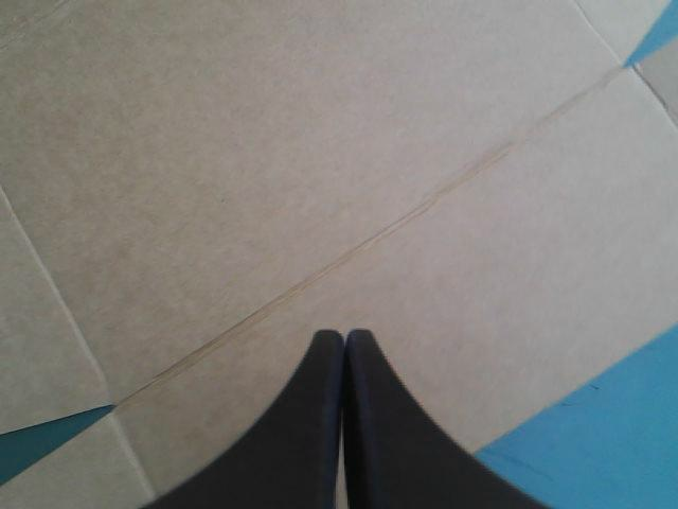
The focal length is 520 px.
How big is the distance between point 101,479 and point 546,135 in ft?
0.914

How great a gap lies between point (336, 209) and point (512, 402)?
128 mm

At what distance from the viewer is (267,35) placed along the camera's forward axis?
0.953 ft

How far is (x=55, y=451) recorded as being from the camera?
230mm

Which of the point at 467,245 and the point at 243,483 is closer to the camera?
the point at 243,483

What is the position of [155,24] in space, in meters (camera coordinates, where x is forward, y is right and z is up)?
(0.285, -0.098, 0.111)

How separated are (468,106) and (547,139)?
47 mm

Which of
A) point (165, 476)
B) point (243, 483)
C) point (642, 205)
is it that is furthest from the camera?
point (642, 205)

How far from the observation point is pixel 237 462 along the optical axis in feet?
0.226

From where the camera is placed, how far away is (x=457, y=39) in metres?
0.302

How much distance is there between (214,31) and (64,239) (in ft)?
0.441

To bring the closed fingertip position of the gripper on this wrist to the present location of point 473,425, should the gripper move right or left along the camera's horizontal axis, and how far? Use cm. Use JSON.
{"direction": "right", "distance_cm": 6.3}

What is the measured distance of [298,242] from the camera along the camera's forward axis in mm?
264

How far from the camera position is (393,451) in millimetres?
73

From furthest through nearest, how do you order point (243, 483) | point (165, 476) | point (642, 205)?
point (642, 205)
point (165, 476)
point (243, 483)

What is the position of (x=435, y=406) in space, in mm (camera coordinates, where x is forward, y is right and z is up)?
(251, 47, -84)

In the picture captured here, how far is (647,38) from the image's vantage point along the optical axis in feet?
1.032

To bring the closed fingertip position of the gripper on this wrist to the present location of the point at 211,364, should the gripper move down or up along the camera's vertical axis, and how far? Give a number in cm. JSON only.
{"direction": "down", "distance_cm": 3.0}

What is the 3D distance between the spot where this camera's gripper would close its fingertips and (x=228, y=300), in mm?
142

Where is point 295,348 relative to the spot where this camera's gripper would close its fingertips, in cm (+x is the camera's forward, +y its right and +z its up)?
(12.8, -2.2, -2.5)

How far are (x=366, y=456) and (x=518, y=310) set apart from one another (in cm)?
21.4

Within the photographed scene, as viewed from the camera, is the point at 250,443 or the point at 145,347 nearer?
the point at 250,443

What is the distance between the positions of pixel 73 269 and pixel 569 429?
0.249 m

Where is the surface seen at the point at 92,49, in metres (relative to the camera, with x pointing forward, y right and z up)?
(0.278, -0.129, 0.095)

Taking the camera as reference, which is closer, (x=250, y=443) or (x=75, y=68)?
(x=250, y=443)

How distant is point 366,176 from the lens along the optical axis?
10.87 inches

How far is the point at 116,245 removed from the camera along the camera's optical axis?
0.254 m
